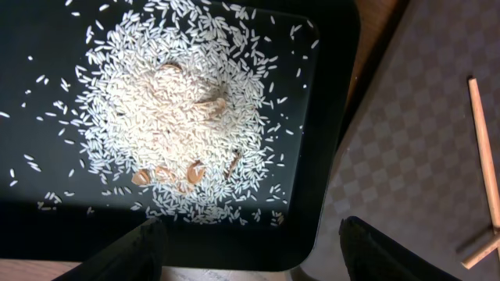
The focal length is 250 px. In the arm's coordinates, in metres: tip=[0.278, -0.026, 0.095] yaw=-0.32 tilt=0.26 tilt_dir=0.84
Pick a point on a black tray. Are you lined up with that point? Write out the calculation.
Black tray: at (59, 235)
Spot straight below the gripper: (236, 157)
Error right in the picture ~ -0.128 m
Error up in the picture ~ -0.053 m
Picture right, in the arm's axes = (cos(yaw), sin(yaw)) = (cos(-0.32), sin(-0.32)) = (0.949, -0.315)
Picture up, in the arm's axes = (-sin(yaw), cos(yaw)) = (0.315, 0.949)
Move = error right * picture right + error up * picture up = -0.128 * (0.949, -0.315) + (-0.053) * (0.315, 0.949) = (-0.138, -0.010) m
Goal = tip + move = (0.278, -0.026) + (-0.138, -0.010) = (0.140, -0.036) m
Distance to move = sqrt((-0.138)**2 + (-0.010)**2) = 0.138 m
Lined up (within 0.02 m)? 0.138 >= 0.02, so no
